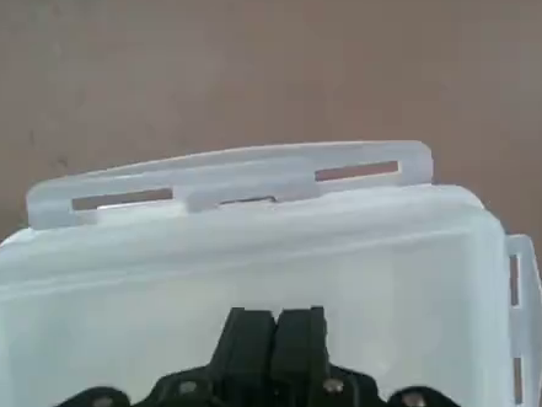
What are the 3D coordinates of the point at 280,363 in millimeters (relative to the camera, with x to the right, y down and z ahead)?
(3, 38, 116)

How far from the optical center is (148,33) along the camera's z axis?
0.292 meters

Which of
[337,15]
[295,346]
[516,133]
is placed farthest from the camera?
[516,133]

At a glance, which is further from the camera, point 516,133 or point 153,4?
point 516,133

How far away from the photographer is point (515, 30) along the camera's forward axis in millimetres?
327

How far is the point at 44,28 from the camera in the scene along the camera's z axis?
0.931ft

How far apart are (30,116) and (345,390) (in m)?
0.260

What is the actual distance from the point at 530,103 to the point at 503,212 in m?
0.083

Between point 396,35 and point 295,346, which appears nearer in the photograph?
point 295,346

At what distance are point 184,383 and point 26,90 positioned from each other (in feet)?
0.793

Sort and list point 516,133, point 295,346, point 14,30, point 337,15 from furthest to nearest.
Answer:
1. point 516,133
2. point 337,15
3. point 14,30
4. point 295,346

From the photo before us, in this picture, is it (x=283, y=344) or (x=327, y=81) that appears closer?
(x=283, y=344)

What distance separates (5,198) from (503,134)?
332 millimetres

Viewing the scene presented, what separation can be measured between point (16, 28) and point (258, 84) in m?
0.144

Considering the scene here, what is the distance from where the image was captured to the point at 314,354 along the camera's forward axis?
11.9 centimetres

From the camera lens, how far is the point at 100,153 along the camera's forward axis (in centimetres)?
29.5

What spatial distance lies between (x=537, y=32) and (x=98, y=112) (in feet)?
1.018

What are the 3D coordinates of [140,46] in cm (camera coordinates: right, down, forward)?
(-7.9, -9.6, 29.2)

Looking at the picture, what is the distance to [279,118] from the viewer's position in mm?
309

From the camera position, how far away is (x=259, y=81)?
0.305 m

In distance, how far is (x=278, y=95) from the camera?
30.7 cm

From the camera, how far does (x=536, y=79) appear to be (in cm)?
33.3

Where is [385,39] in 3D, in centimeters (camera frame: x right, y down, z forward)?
(7.8, -11.1, 31.4)
